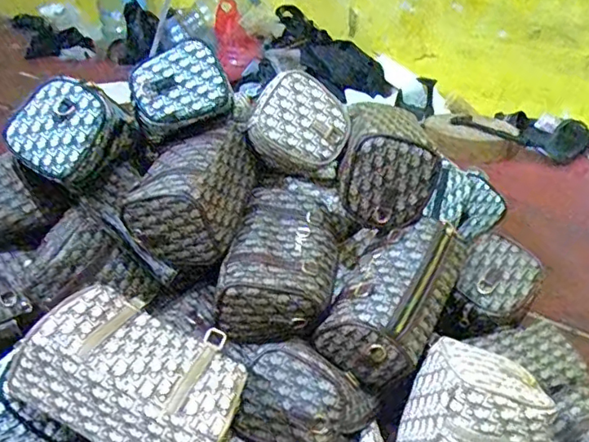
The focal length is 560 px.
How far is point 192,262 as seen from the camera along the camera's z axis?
31.79 inches

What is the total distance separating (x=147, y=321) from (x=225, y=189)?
9.05 inches

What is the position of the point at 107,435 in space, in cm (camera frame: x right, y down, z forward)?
(-20.2, 23.2, 60.4)

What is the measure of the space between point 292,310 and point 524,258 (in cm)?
39.3

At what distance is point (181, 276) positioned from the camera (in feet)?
2.693

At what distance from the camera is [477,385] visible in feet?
2.010

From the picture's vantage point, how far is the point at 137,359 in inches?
23.95

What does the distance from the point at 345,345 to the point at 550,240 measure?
0.921m

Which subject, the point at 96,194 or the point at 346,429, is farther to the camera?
the point at 96,194

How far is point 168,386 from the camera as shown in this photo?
1.956ft

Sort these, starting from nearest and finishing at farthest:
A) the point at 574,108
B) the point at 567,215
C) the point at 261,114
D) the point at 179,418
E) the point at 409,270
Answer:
the point at 179,418 → the point at 409,270 → the point at 261,114 → the point at 567,215 → the point at 574,108

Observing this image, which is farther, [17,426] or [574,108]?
[574,108]

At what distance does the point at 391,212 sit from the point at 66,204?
52.5cm

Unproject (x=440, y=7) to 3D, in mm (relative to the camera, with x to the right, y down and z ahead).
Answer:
(587, -859, 2254)

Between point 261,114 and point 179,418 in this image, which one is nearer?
point 179,418

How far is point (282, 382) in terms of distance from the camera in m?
0.696

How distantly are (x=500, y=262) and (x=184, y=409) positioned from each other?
1.748 ft

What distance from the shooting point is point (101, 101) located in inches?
33.94

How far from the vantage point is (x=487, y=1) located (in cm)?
210.1

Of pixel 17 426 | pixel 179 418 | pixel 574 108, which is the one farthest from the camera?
pixel 574 108

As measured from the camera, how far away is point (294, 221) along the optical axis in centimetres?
84.2

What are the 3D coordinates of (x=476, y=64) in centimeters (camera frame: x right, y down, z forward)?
(73.2, -63.3, 225.5)

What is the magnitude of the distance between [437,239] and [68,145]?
1.835 feet
